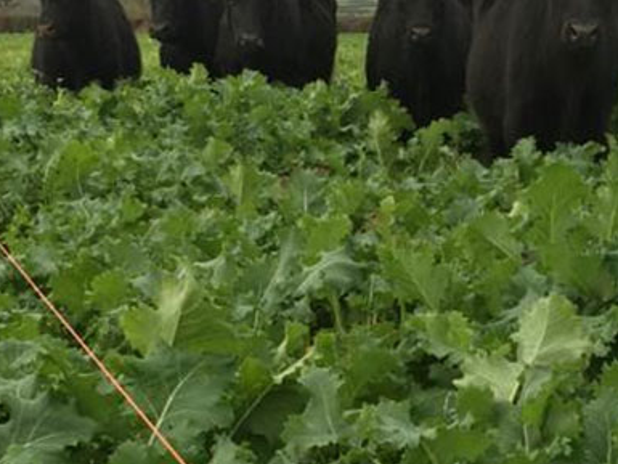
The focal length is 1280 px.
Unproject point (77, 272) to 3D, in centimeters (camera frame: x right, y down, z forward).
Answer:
(-86, 15, 496)

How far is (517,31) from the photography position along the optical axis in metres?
10.1

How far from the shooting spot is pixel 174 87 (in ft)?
41.9

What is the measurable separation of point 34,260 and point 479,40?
249 inches

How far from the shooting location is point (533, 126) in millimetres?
9770

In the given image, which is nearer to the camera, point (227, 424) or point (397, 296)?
point (227, 424)

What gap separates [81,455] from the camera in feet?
11.3

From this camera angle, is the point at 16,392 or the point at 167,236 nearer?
the point at 16,392

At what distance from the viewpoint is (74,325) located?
16.3 ft

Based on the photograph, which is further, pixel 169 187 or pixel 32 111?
pixel 32 111

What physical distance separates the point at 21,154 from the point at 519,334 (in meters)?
5.85

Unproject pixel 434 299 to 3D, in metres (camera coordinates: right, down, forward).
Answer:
(0.43, 0.23, 4.35)

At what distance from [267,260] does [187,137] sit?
18.6ft

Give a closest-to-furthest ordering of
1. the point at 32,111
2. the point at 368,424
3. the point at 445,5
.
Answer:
1. the point at 368,424
2. the point at 32,111
3. the point at 445,5

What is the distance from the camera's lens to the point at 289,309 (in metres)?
4.56

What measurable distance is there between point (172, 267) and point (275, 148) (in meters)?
4.84

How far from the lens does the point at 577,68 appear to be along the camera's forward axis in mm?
9508

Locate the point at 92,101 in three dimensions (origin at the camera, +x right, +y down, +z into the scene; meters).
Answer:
(-2.02, -1.22, 12.22)

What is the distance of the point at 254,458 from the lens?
329cm

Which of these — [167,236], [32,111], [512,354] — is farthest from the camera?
[32,111]

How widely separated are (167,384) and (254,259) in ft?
5.68

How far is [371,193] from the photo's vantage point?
682 centimetres

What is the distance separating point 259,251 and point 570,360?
215 cm
